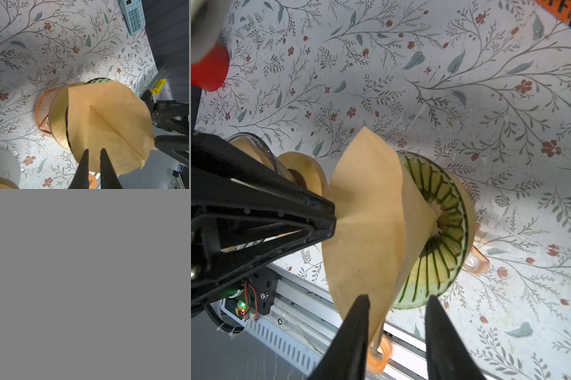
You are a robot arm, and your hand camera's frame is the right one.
How far left or right of the fingertips is the dripper at column 446, row 203? -> right 31 millimeters
Along the gripper's pointing direction, would the dripper at column 446, row 203 lie beyond a 100 millimeters advance? True or false? -> false
